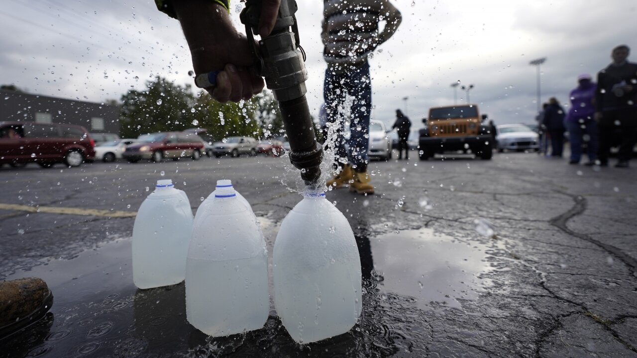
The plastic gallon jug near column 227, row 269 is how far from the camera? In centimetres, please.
69.0 cm
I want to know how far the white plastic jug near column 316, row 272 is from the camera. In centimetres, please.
66.8 cm
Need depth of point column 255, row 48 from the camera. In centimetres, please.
69.8 cm
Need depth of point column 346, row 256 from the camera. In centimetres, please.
68.6 cm
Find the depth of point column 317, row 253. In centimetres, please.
66.9 cm
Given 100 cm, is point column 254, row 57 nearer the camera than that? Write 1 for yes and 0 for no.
1
